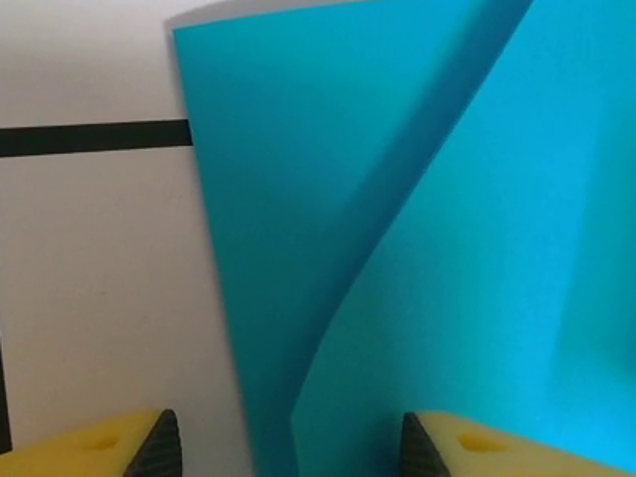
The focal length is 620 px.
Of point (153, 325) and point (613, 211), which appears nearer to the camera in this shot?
point (153, 325)

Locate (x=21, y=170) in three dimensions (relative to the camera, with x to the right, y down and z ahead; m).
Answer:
(-0.041, -0.009, 0.083)

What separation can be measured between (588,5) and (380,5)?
44 mm

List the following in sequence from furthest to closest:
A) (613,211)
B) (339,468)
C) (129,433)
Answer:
(613,211) > (339,468) > (129,433)

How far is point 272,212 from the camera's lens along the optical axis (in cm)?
9.8

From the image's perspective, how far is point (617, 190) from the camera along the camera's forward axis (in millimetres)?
125

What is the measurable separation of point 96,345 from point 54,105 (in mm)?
35

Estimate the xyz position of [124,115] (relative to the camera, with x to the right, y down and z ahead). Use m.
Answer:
(-0.028, -0.018, 0.088)

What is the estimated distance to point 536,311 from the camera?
11.8 centimetres

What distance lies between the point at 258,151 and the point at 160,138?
15 mm

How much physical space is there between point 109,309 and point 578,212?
0.088 m

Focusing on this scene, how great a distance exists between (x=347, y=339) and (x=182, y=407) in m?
0.028

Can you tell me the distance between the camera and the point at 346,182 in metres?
0.102

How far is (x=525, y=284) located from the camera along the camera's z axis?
117 mm

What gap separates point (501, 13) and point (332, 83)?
36mm

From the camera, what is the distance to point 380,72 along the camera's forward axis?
10.3 cm

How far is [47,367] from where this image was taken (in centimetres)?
8.7

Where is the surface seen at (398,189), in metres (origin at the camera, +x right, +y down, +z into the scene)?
(0.013, -0.008, 0.106)

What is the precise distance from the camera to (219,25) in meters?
0.091

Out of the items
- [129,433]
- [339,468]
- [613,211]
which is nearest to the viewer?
[129,433]

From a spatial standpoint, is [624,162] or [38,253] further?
[624,162]

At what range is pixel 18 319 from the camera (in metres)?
0.085
